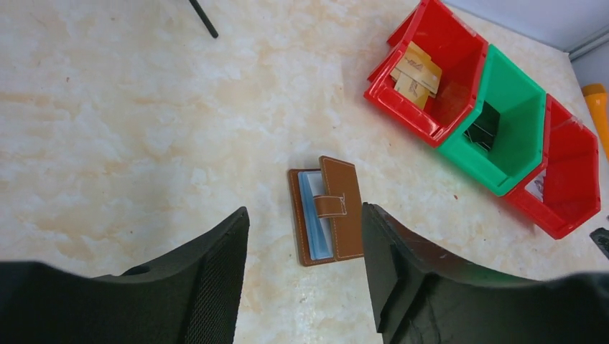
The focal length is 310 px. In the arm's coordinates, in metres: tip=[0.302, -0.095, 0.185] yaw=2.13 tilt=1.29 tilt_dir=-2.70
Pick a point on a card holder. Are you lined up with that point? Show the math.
Card holder: at (337, 209)
Where the gripper would land if lowered straight down: (239, 255)
Error right in the image ≈ 0.081 m
Error up in the image ≈ 0.043 m
Image right, in the arm's axes = (cos(yaw), sin(yaw)) = (cos(2.13), sin(2.13)) = (-0.531, 0.848)
Image up, in the arm's axes = (-sin(yaw), cos(yaw)) = (-0.848, -0.531)
Move = error right × image right + error up × image up = 0.081 × (-0.531, 0.848) + 0.043 × (-0.848, -0.531) = (-0.079, 0.046) m
Goal = tip + move = (0.302, -0.095) + (-0.079, 0.046) = (0.223, -0.049) m
Distance to move = √((-0.079)² + 0.046²) = 0.091 m
Lined up (within 0.02 m)? 0.091 ≥ 0.02, so no
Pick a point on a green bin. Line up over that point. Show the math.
Green bin: at (500, 164)
Where the gripper would land if lowered straight down: (239, 255)
Error right in the image ≈ 0.355 m
Error up in the image ≈ 0.143 m
Image right, in the arm's axes = (cos(yaw), sin(yaw)) = (cos(2.13), sin(2.13)) = (-0.531, 0.848)
Image up, in the arm's axes = (-sin(yaw), cos(yaw)) = (-0.848, -0.531)
Move = error right × image right + error up × image up = 0.355 × (-0.531, 0.848) + 0.143 × (-0.848, -0.531) = (-0.310, 0.225) m
Goal = tip + move = (0.302, -0.095) + (-0.310, 0.225) = (-0.008, 0.130) m
Distance to move = √((-0.310)² + 0.225²) = 0.383 m
Lined up already (within 0.02 m)? 0.383 ≥ 0.02, so no
